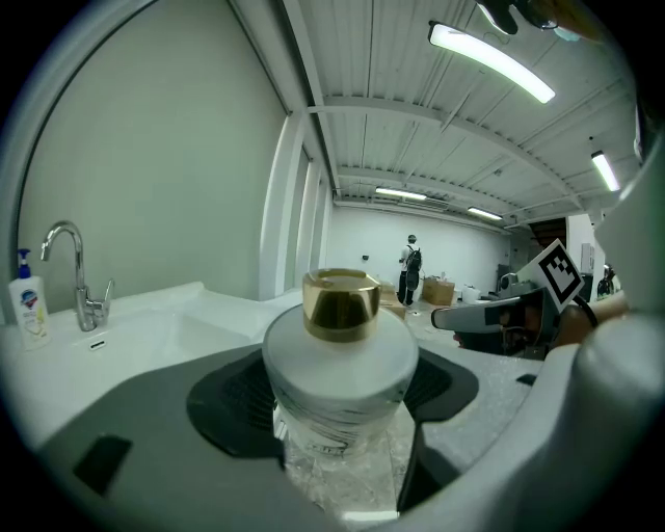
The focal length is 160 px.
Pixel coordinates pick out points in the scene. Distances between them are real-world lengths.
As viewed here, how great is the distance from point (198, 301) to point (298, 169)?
2.18 metres

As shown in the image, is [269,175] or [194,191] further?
[269,175]

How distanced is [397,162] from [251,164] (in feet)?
8.98

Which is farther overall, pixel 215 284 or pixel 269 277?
pixel 269 277

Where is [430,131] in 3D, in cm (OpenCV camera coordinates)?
(140.4, -194.6, 164.4)

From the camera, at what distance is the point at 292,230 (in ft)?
7.25

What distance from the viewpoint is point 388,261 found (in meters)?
4.63

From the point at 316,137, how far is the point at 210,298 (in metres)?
2.50

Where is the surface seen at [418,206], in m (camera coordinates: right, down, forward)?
(2.405, -1.688, 4.008)

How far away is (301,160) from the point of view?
2.10 meters

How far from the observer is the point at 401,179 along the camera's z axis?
9.826 feet

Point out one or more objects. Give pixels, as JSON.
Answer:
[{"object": "gold cap", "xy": [340, 304]}, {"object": "bottle", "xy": [338, 357]}, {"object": "person", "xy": [410, 269]}]

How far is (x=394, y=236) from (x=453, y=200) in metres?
2.01

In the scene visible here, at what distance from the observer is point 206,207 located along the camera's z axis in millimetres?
744

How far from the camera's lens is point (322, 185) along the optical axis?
3.29 metres

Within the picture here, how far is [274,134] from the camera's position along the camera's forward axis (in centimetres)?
127.6

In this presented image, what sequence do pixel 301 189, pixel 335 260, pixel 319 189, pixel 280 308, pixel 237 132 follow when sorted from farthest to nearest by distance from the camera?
pixel 335 260 → pixel 319 189 → pixel 301 189 → pixel 237 132 → pixel 280 308

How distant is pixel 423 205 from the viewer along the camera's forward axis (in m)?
3.88
